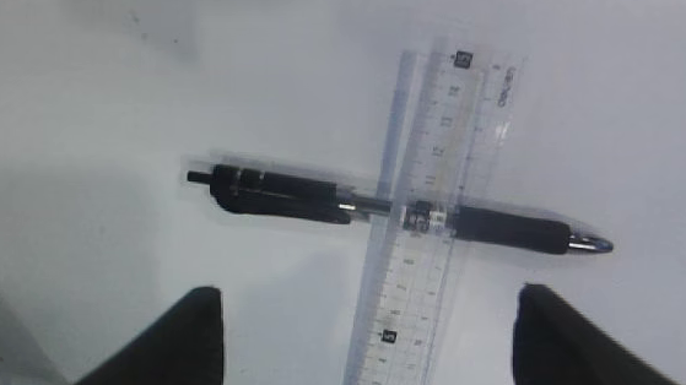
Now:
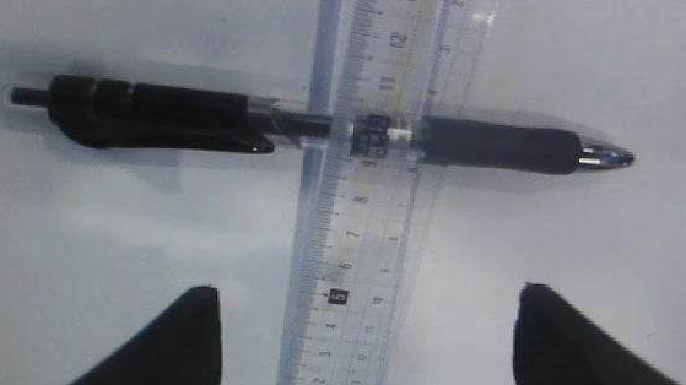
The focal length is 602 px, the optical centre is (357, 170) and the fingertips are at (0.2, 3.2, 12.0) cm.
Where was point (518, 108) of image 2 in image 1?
[524, 204]
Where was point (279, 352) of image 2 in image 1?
[342, 380]
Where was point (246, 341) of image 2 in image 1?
[318, 368]
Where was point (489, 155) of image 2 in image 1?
[501, 235]
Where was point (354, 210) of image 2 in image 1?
[404, 269]
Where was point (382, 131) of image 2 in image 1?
[425, 213]
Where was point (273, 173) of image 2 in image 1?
[348, 240]
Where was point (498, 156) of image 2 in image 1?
[508, 236]
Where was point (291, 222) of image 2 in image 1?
[358, 278]
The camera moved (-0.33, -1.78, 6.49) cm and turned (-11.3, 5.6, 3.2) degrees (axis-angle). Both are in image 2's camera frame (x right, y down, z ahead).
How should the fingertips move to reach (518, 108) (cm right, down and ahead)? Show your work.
Match in image 1: (524, 204)
Lens distortion: small
Corrected for the turn = (524, 204) rotated by (11.3, -5.6, -3.2) degrees = (462, 78)
Shift in x = 462 - 518 = -56 px
Pixels from centre = 462 - 357 = 105 px
Depth = (focal length × move right - pixels from centre × move ahead) / shift = (602 × (-0.33) - 105 × 6.49) / (-56) = (-198.66 - 681.45) / (-56) = -880.11 / (-56) = 15.7 cm
Right of the camera = (x - centre x) × depth / focal length = (518 - 357) × 15.7 / 602 = 4.2 cm
Down from the camera = (y - centre y) × depth / focal length = (108 - 170) × 15.7 / 602 = -1.6 cm
Offset = (right, down, depth) - fingertips = (4.2, -1.6, 15.7) - (0.2, 3.2, 12.0) = (4.0, -4.8, 3.7) cm
Between the fingers? no
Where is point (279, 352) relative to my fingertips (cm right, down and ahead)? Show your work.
Match in image 1: (342, 380)
Lens distortion: small
Corrected for the turn = (342, 380) rotated by (11.3, -5.6, -3.2) degrees = (293, 257)
Shift in y = 257 - 352 = -95 px
Pixels from centre = 257 - 170 = 87 px
Depth = (focal length × move down - pixels from centre × move ahead) / shift = (602 × (-1.78) - 87 × 6.49) / (-95) = (-1071.56 - 564.63) / (-95) = -1636.19 / (-95) = 17.2 cm
Right of the camera = (x - centre x) × depth / focal length = (279 - 357) × 17.2 / 602 = -2.2 cm
Down from the camera = (y - centre y) × depth / focal length = (352 - 170) × 17.2 / 602 = 5.2 cm
Offset = (right, down, depth) - fingertips = (-2.2, 5.2, 17.2) - (0.2, 3.2, 12.0) = (-2.4, 2.0, 5.2) cm
Between the fingers? no
